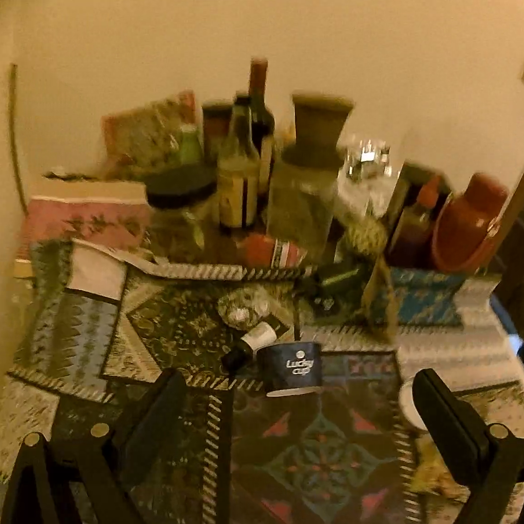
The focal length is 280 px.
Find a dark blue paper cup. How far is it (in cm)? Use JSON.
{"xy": [293, 370], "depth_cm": 24.8}
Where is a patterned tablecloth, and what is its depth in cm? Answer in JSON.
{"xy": [321, 474], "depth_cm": 23.2}
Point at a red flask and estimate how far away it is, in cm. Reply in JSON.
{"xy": [469, 226], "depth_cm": 35.1}
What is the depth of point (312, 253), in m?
0.40
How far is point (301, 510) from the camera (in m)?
0.20
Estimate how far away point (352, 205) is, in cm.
46.8
